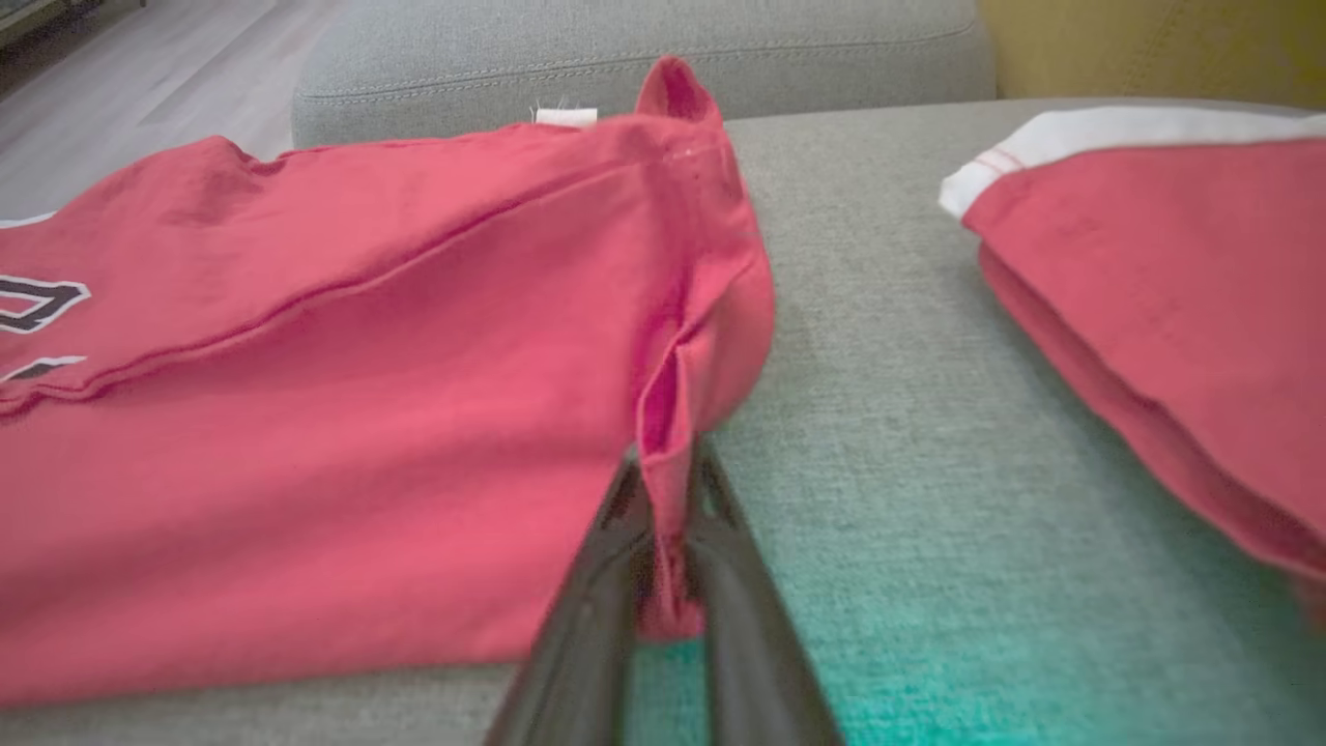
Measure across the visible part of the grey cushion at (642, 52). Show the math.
Actual span ≈ 50.0 cm
Endpoints: (303, 75), (982, 30)
Span in pixels = √((982 − 303)² + (75 − 30)²) = 680 px
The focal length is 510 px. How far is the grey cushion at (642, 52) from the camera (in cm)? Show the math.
Distance from the camera = focal length × actual span ÷ span in pixels = 510 × 50.0 ÷ 680 = 37.5 cm
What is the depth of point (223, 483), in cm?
10.4
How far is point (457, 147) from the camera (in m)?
0.202
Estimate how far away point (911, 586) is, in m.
0.089
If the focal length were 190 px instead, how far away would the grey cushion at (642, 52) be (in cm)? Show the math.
Distance from the camera = focal length × actual span ÷ span in pixels = 190 × 50.0 ÷ 680 = 14.0 cm
